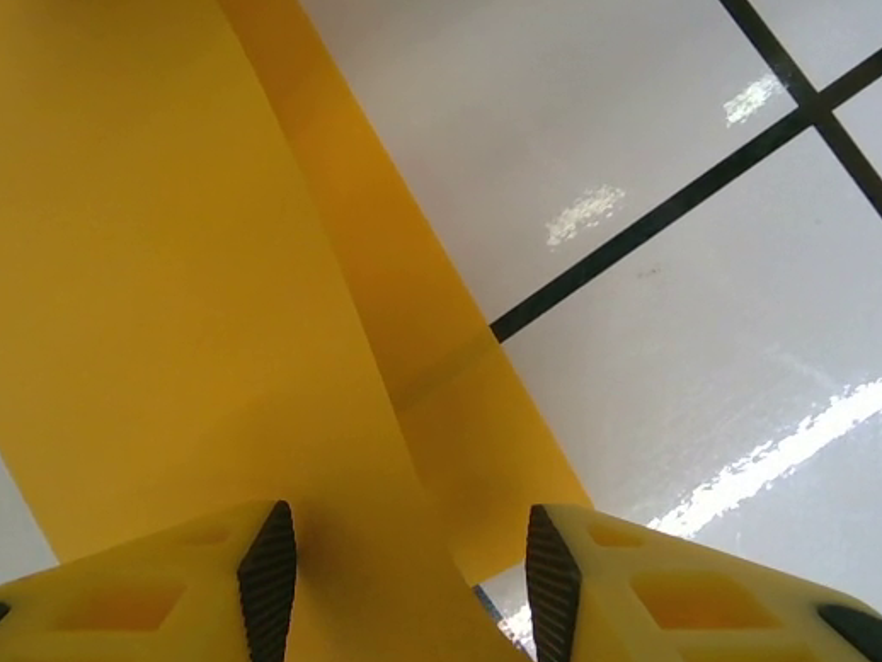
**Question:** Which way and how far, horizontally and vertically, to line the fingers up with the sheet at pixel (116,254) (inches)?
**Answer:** 2.2 to the left; 0.8 up

